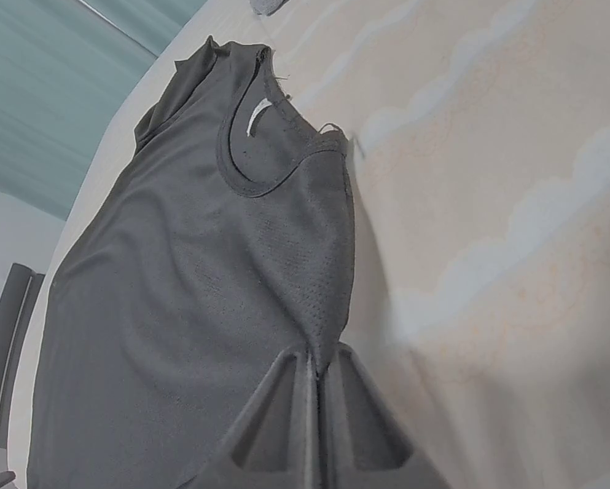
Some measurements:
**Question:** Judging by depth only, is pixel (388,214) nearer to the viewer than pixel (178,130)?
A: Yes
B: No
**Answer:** A

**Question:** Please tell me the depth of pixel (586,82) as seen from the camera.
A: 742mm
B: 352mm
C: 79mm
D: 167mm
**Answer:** C

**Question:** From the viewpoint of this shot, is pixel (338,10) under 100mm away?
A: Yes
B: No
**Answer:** B

